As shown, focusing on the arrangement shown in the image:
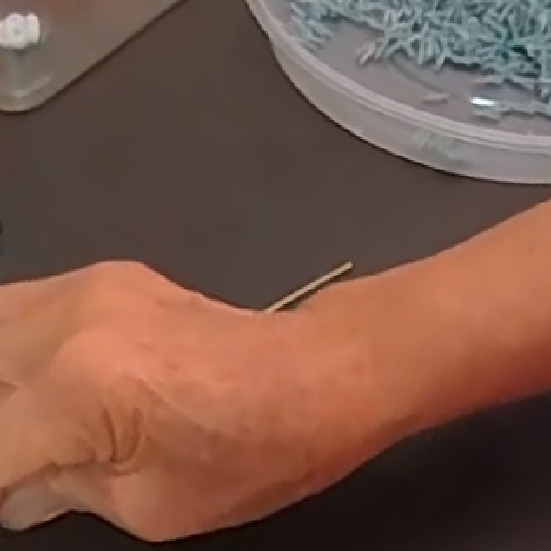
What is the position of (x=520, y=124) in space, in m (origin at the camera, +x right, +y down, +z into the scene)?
(0.104, -0.065, 0.453)

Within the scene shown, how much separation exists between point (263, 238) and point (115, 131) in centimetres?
8.1

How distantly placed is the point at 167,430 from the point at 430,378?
0.235 feet

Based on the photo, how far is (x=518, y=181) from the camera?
1.402 feet

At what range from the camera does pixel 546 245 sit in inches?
11.82

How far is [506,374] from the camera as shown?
11.50 inches

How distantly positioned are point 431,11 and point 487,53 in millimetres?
34

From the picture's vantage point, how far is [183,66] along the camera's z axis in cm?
45.5

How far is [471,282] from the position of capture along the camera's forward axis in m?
0.293

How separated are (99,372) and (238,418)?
0.037m

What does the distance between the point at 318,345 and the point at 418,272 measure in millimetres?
42

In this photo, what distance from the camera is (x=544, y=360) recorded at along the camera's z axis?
29.5cm

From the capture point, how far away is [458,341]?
283 mm

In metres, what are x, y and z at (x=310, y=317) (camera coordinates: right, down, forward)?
(0.009, 0.011, 0.290)

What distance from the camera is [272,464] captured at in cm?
26.9

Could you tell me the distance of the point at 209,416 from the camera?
0.263m

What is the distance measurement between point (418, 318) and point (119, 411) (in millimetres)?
85

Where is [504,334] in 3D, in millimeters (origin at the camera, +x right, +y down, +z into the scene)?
(61, 16, 287)
